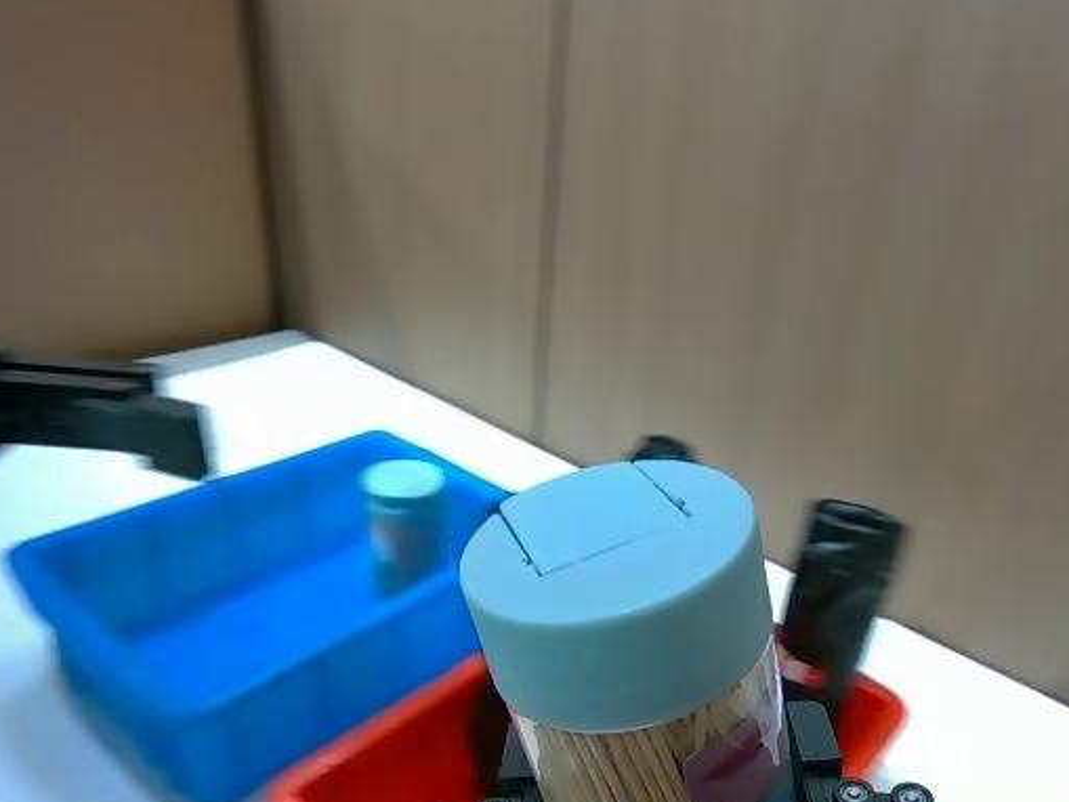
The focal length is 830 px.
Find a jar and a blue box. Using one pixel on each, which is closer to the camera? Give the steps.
Jar: pixel (614, 584), depth ≈ 11.2 cm
Blue box: pixel (225, 628), depth ≈ 49.3 cm
Compare the depths: 11.2 < 49.3
Closer: jar
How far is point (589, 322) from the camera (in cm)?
66.7
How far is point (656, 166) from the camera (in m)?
0.584
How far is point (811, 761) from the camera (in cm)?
14.3
